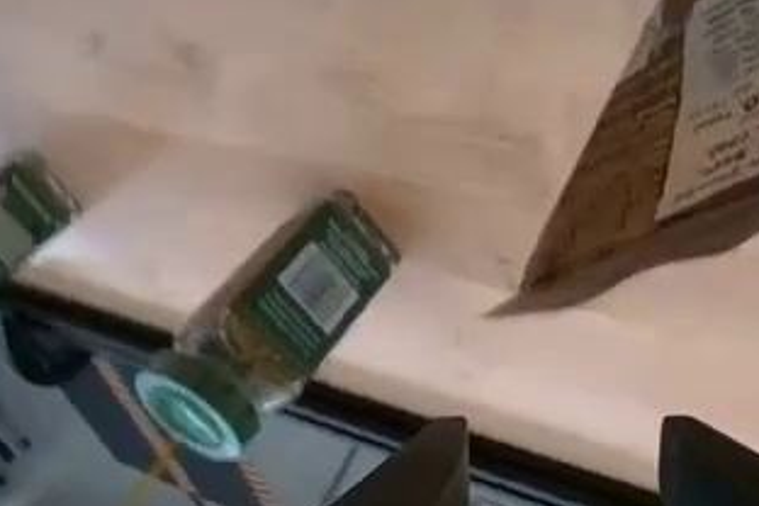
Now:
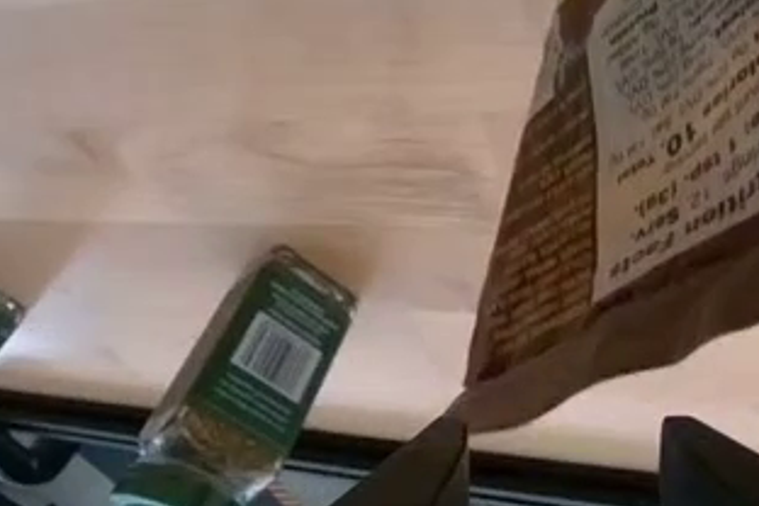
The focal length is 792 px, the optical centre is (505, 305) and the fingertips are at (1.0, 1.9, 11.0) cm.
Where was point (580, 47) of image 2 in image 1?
[679, 26]
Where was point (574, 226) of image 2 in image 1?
[647, 164]
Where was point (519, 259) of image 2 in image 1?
[591, 189]
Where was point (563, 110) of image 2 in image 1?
[652, 77]
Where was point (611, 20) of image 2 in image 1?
[712, 5]
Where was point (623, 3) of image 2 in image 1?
out of view
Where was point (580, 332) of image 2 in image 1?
[638, 242]
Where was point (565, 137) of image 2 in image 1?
[652, 97]
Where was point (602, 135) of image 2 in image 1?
[686, 96]
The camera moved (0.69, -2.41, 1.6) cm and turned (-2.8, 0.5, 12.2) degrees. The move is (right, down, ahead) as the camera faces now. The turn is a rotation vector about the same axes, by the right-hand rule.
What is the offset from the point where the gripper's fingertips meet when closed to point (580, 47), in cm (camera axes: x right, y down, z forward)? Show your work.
In image 1: (679, 26)
Lens distortion: small
Without the rotation = (679, 26) rotated by (2.8, -0.5, -12.2) degrees = (607, -48)
Shift in y = -48 − 47 = -95 px
Pixels from centre = -48 − 305 = -353 px
Depth = (focal length × move down − pixels from centre × move ahead) / shift = (792 × (-2.41) − (-353) × 1.6) / (-95) = (-1908.72 − (-564.8)) / (-95) = -1343.92 / (-95) = 14.1 cm
Right of the camera = (x − centre x) × depth / focal length = (580 − 505) × 14.1 / 792 = 1.3 cm
Down from the camera = (y − centre y) × depth / focal length = (47 − 305) × 14.1 / 792 = -4.6 cm
Offset = (right, down, depth) − fingertips = (1.3, -4.6, 14.1) − (1.0, 1.9, 11.0) = (0.3, -6.5, 3.1) cm
If I closed now, would that point be between the fingertips? no
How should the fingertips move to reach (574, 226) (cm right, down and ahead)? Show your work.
In image 1: (647, 164)
Lens distortion: small
Without the rotation = (647, 164) rotated by (2.8, -0.5, -12.2) degrees = (604, 98)
Shift in y = 98 − 226 = -128 px
Pixels from centre = 98 − 305 = -207 px
Depth = (focal length × move down − pixels from centre × move ahead) / shift = (792 × (-2.41) − (-207) × 1.6) / (-128) = (-1908.72 − (-331.2)) / (-128) = -1577.52 / (-128) = 12.3 cm
Right of the camera = (x − centre x) × depth / focal length = (574 − 505) × 12.3 / 792 = 1.1 cm
Down from the camera = (y − centre y) × depth / focal length = (226 − 305) × 12.3 / 792 = -1.2 cm
Offset = (right, down, depth) − fingertips = (1.1, -1.2, 12.3) − (1.0, 1.9, 11.0) = (0.1, -3.1, 1.3) cm
If I closed now, would that point be between the fingertips? no
